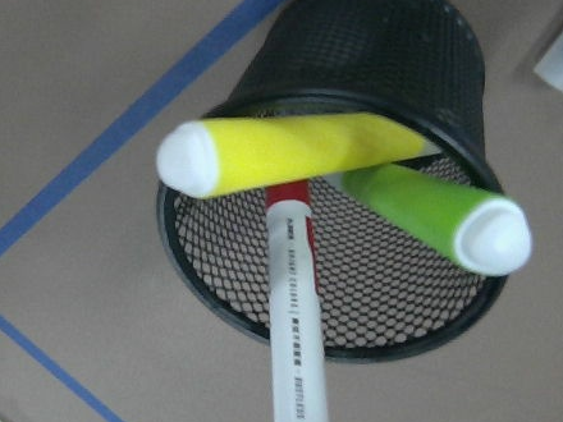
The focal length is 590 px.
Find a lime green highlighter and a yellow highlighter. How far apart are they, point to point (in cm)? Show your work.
Lime green highlighter: at (474, 225), depth: about 10.6 cm
Yellow highlighter: at (211, 157), depth: about 11.1 cm
Offset across the image: about 4.9 cm
Depth offset = 11.1 - 10.6 = 0.5 cm
Distance = sqrt(offset across the image^2 + depth offset^2) = sqrt(4.9^2 + 0.5^2) = 4.9 cm
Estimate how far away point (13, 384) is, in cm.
37.5
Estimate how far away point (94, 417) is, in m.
0.37
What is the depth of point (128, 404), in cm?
35.9
